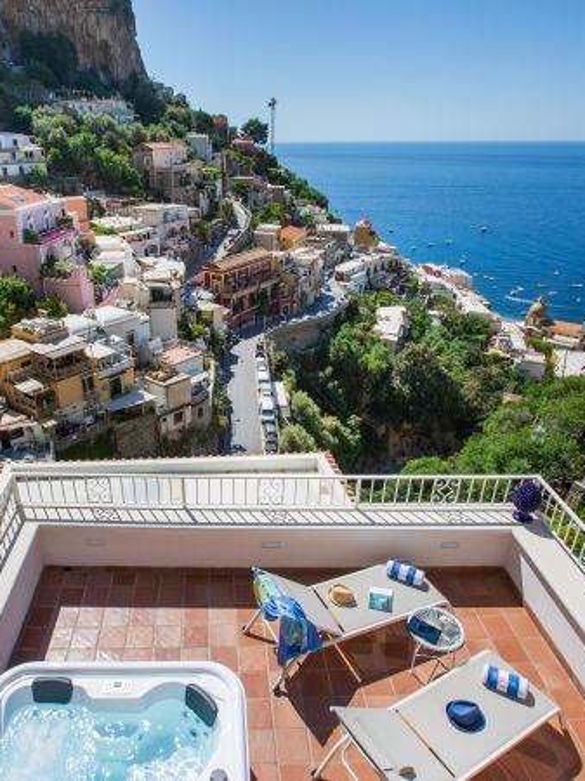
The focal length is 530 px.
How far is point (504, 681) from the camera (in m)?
3.807
